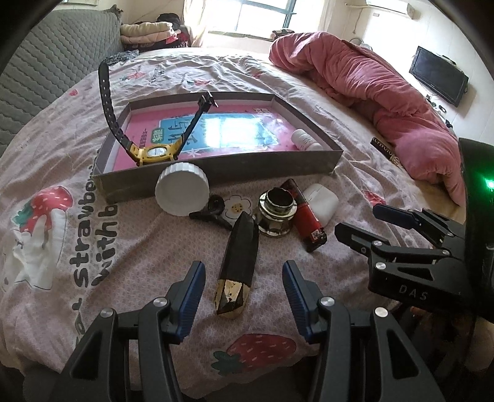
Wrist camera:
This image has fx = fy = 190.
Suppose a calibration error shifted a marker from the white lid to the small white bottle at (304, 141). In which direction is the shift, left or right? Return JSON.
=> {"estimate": "right"}
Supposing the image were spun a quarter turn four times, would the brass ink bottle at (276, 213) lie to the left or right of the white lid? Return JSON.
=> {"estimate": "right"}
